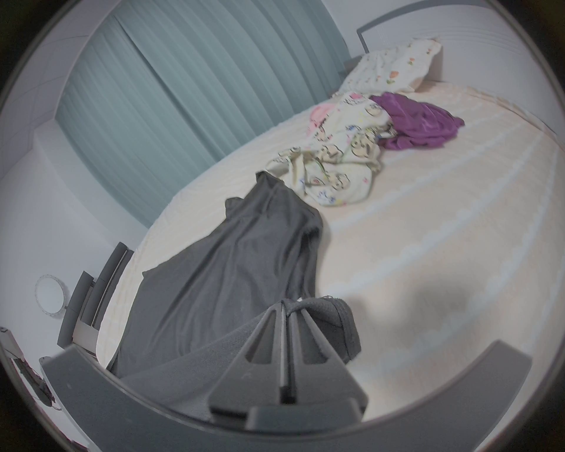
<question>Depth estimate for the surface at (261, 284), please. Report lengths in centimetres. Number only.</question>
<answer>18.3</answer>
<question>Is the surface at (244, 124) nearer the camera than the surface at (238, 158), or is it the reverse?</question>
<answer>surface at (238, 158)</answer>
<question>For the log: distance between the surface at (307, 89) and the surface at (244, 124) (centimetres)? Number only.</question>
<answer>64.8</answer>
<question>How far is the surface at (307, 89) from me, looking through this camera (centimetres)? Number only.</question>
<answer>106.0</answer>
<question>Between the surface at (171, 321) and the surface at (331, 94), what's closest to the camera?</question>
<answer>surface at (171, 321)</answer>
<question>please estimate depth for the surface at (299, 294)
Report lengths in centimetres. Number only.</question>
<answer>15.1</answer>
